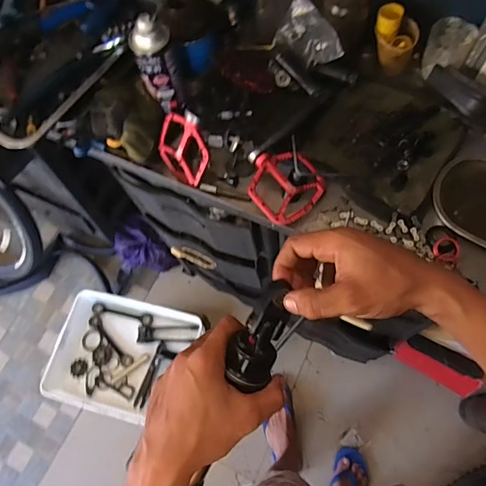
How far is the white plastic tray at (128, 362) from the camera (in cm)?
100.8
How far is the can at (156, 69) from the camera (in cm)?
68.1
